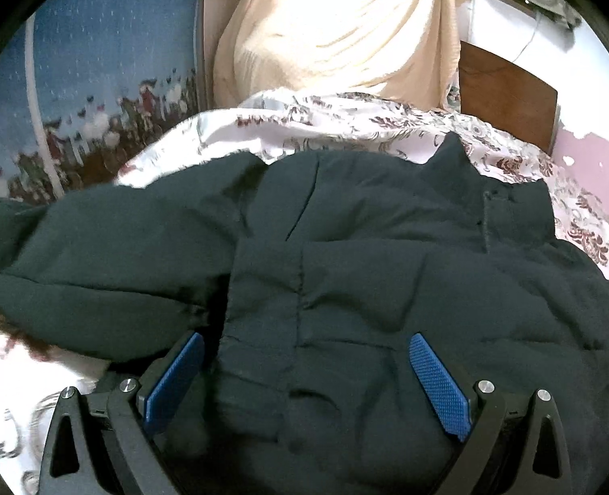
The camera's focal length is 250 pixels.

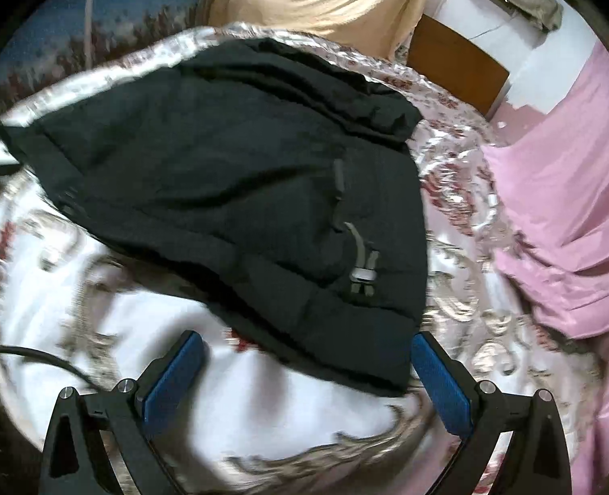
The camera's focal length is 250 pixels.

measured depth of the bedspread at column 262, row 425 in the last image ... 0.079 m.
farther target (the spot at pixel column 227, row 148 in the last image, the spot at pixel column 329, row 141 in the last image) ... The spot at pixel column 329, row 141 in the last image.
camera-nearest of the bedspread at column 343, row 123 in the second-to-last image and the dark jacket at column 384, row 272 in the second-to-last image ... The dark jacket.
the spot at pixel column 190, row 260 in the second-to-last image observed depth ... 0.143 m.
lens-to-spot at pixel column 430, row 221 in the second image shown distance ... 0.274 m.
